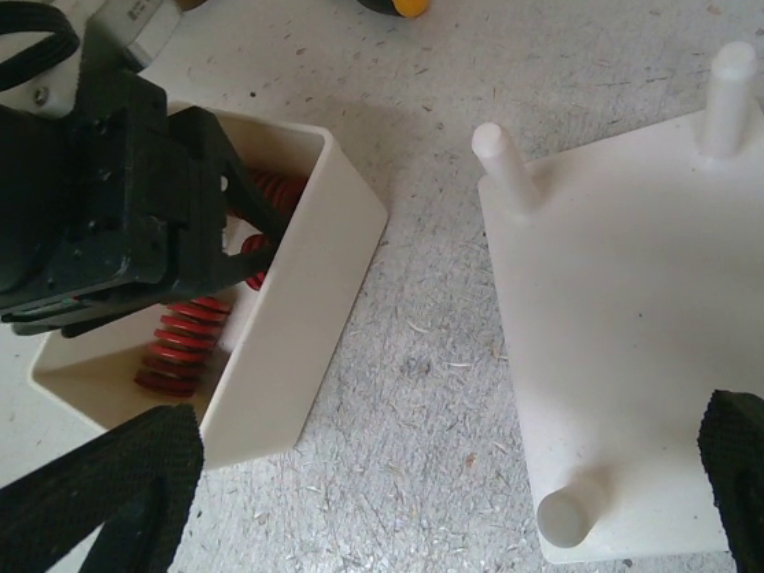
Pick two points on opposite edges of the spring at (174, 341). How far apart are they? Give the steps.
Actual size ≈ 2.9 cm
Edges: (154, 332), (209, 356)
Apparent size = √((209 - 154)² + (356 - 332)²) = 60 px
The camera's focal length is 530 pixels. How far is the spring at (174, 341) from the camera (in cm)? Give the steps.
Distance = focal length · actual size / apparent size = 530 · 2.9 / 60 = 25.6 cm
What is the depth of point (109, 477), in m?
0.07
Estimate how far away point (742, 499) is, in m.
0.09
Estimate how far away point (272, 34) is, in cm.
35.7
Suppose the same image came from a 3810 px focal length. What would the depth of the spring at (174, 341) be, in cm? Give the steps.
Distance = focal length · actual size / apparent size = 3810 · 2.9 / 60 = 184.2 cm
